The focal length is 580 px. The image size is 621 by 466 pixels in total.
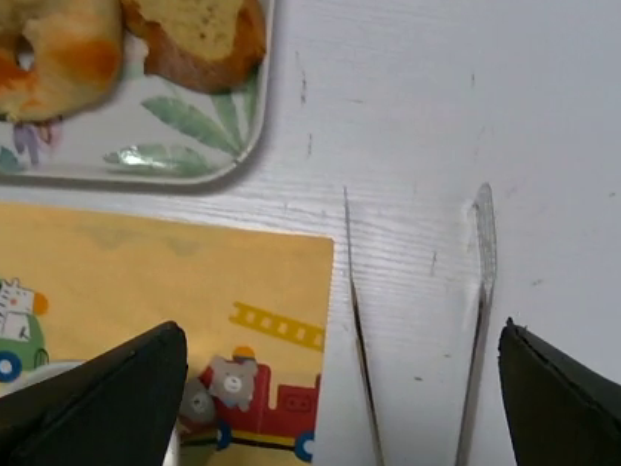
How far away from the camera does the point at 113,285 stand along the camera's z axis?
0.353m

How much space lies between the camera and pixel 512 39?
36.6 cm

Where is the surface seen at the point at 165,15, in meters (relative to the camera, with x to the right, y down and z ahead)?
(-0.081, -0.122, 0.344)

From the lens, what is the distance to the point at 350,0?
376 mm

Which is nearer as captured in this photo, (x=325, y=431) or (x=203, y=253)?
(x=325, y=431)

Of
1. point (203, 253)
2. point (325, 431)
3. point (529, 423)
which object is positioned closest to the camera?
point (529, 423)

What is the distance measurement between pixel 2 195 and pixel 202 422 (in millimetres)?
182

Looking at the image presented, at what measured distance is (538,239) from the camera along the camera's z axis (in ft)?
1.128

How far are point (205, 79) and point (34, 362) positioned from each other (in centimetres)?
19.2

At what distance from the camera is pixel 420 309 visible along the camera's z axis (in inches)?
13.41

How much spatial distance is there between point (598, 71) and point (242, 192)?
0.237 meters

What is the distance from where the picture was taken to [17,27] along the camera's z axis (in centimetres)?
34.8

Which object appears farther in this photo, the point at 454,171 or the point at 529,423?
the point at 454,171

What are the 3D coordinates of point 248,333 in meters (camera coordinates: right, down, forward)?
(-0.036, 0.059, 0.344)

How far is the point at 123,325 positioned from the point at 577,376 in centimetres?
29.5

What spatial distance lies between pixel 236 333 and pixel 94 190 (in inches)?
4.79

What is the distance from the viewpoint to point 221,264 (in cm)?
35.1

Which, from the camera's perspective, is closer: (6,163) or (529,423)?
(529,423)

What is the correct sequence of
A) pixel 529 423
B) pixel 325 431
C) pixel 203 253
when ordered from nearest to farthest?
pixel 529 423 → pixel 325 431 → pixel 203 253

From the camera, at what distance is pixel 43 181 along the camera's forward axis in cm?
36.6

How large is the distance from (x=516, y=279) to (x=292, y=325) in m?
0.137

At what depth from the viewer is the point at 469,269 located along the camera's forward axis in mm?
343

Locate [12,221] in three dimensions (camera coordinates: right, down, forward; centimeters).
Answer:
(-17.6, -0.6, 36.3)
